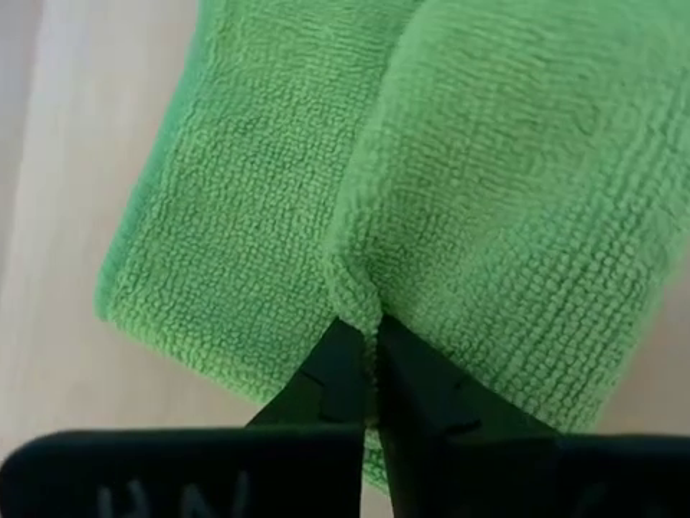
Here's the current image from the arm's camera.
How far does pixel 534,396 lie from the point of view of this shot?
The camera is separated from pixel 534,396 by 4in.
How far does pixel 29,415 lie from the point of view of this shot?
The camera is separated from pixel 29,415 by 5in.
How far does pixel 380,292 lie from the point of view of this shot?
The camera is separated from pixel 380,292 by 4in.
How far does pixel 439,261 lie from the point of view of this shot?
The camera is separated from pixel 439,261 by 4in.
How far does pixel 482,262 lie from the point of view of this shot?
The camera is separated from pixel 482,262 by 4in.
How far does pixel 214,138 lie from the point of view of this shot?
The camera is separated from pixel 214,138 by 5in.
